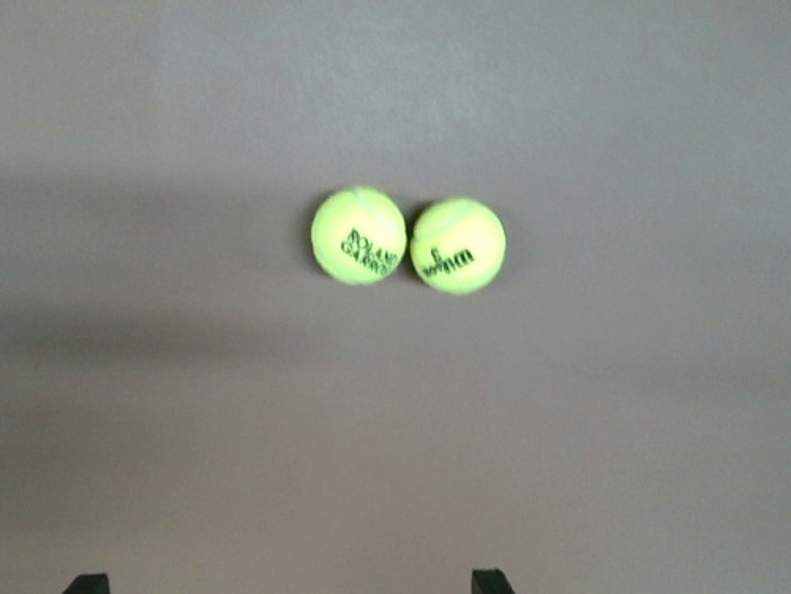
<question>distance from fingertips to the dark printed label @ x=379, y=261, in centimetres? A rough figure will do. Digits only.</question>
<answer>29</answer>
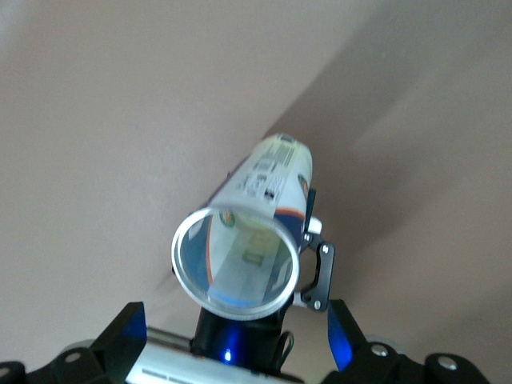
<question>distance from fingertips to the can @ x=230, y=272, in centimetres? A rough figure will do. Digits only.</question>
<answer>5</answer>
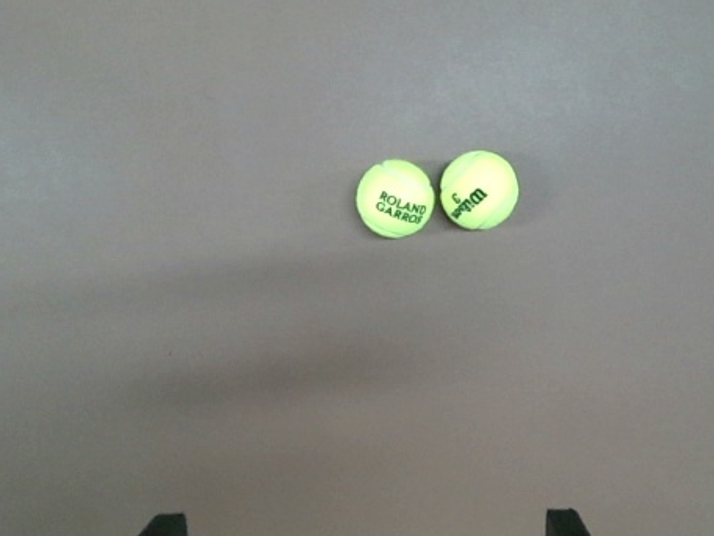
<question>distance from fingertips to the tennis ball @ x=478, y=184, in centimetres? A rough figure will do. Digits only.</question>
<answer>38</answer>
